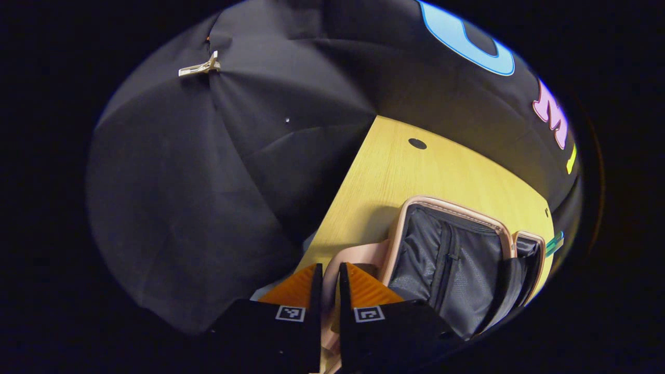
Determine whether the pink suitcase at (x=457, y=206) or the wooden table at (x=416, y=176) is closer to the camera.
pink suitcase
